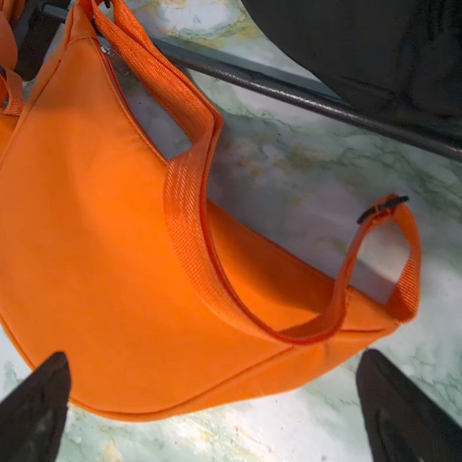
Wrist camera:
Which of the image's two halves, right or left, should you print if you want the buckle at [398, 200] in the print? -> right
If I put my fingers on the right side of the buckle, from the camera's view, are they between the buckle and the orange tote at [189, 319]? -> no
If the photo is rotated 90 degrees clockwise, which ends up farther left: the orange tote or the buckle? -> the orange tote
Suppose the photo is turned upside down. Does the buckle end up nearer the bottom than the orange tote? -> yes
